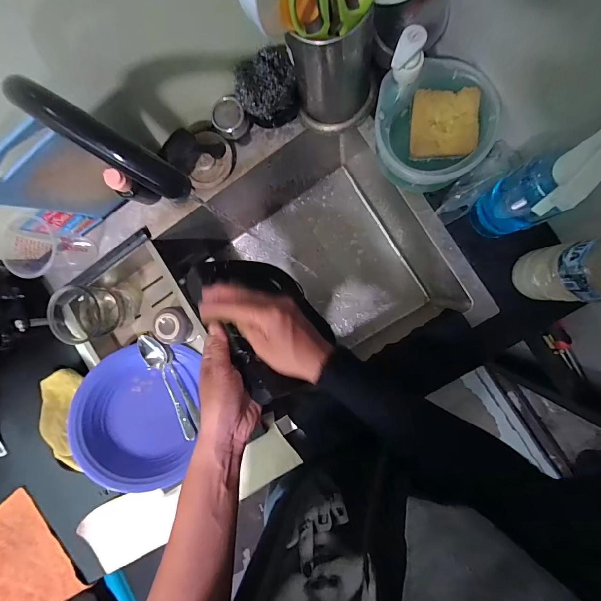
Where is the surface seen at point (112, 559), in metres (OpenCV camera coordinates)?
(-0.328, 0.451, 0.590)

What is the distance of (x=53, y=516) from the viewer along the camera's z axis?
23.31 inches

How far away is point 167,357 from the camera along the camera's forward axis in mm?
573

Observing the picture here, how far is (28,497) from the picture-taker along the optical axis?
602 millimetres

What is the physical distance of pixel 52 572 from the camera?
588mm

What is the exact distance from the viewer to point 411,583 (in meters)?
0.23

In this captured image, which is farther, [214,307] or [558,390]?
[558,390]

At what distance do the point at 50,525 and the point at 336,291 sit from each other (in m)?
0.67

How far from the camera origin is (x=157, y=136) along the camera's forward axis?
1.537ft

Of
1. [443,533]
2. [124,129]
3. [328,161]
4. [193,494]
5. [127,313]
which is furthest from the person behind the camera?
[328,161]

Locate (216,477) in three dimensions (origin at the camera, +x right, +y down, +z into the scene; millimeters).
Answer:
(-90, 188, 359)

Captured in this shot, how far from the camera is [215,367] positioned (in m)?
0.39

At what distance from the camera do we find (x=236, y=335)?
0.41 m

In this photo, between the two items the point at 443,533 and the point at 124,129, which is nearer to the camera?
the point at 443,533

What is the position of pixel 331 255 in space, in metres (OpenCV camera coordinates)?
(0.065, -0.094, 0.709)

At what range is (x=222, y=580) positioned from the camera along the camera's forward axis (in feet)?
1.10

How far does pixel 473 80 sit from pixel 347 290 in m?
0.40

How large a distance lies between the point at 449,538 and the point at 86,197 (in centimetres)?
56.9

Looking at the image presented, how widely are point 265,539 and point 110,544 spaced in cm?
36.8

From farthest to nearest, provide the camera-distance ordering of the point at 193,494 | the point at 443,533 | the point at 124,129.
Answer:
the point at 124,129
the point at 193,494
the point at 443,533

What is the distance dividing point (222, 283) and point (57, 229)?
310mm

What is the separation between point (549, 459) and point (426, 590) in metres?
1.49

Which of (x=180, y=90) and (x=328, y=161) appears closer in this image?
(x=180, y=90)
